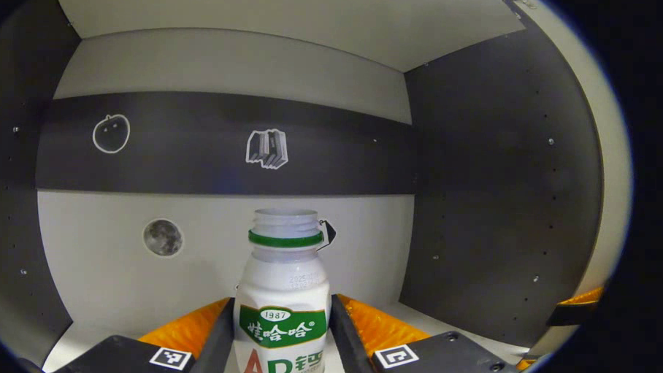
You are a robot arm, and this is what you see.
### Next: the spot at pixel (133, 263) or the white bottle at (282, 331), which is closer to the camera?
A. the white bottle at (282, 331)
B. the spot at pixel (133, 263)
A

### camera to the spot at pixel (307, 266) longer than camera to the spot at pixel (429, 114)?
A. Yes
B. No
B

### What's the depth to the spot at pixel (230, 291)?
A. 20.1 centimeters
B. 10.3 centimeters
A

